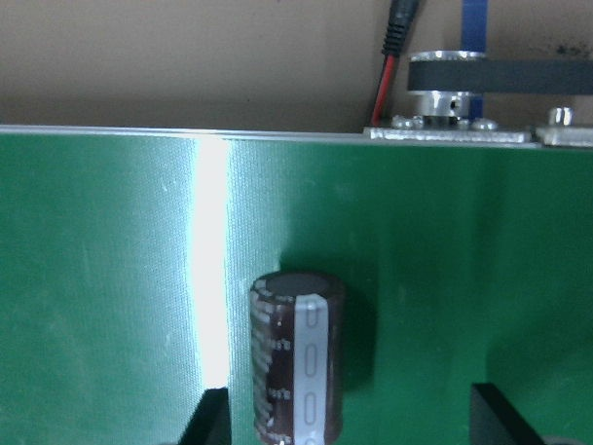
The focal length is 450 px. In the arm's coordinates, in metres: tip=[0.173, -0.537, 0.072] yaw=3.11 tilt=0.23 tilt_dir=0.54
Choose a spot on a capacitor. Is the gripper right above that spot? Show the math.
Capacitor: at (297, 306)
Going straight down, the gripper lands at: (347, 399)
Error right in the image ≈ -0.011 m
Error up in the image ≈ 0.044 m
Image right, in the arm's axes = (cos(yaw), sin(yaw)) = (cos(3.11), sin(3.11)) = (-1.000, 0.032)
Image up, in the arm's axes = (-sin(yaw), cos(yaw)) = (-0.032, -1.000)
Move = error right * image right + error up * image up = -0.011 * (-1.000, 0.032) + 0.044 * (-0.032, -1.000) = (0.010, -0.044) m
Goal = tip + move = (0.173, -0.537) + (0.010, -0.044) = (0.183, -0.581) m
Distance to move = sqrt(0.010^2 + (-0.044)^2) = 0.045 m
Lined up (within 0.02 m)? 0.045 >= 0.02, so no
